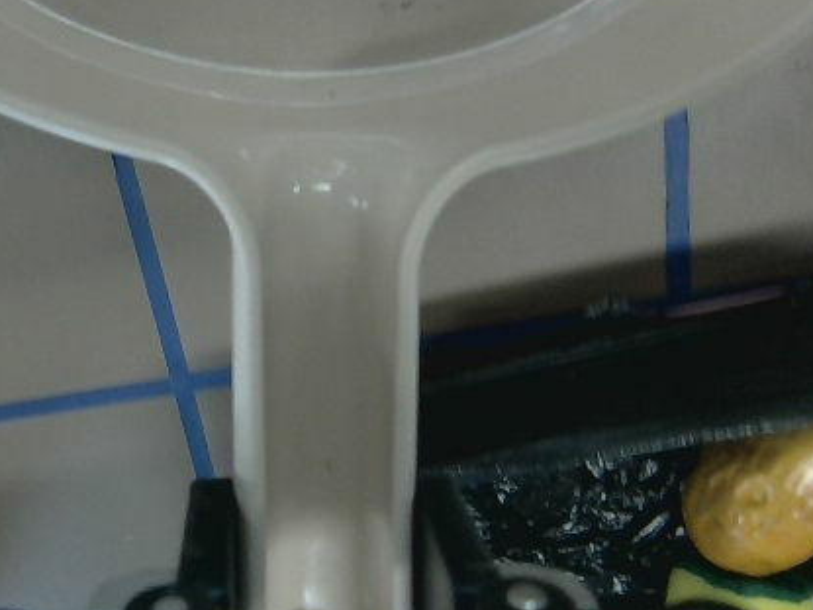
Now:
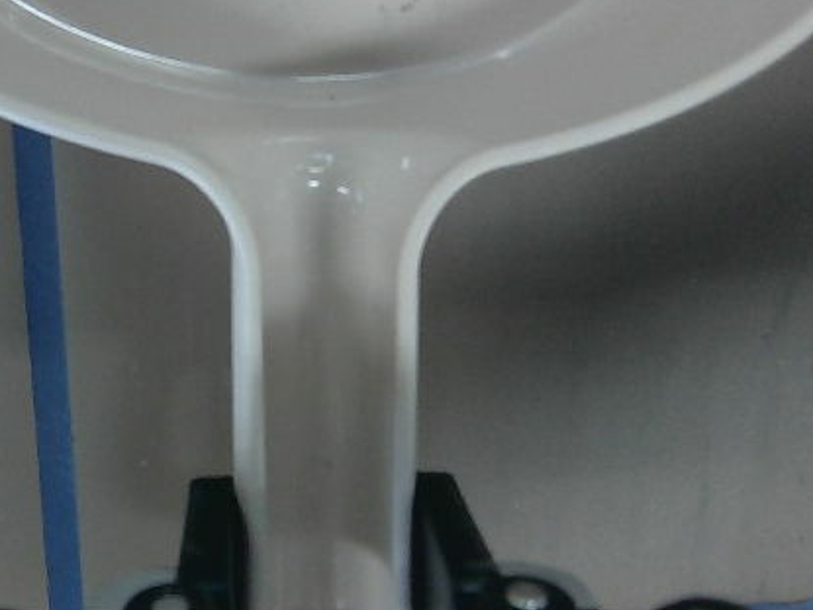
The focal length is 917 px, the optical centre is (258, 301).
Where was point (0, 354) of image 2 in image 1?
out of view
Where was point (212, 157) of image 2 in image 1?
moved
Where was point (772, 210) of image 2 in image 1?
out of view
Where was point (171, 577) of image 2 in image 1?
on the gripper
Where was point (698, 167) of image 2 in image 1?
out of view
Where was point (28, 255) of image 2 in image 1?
out of view
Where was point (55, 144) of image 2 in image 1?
out of view
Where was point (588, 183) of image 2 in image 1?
out of view
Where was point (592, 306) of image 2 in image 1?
out of view
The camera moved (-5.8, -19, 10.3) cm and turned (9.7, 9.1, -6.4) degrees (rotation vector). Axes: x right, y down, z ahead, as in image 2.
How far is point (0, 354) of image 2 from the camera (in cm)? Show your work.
In image 1: out of view, so can't triangulate
Depth by eye ≈ 24.7 cm
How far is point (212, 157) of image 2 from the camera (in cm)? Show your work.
In image 1: it moved, so can't triangulate
Depth by eye ≈ 15.2 cm
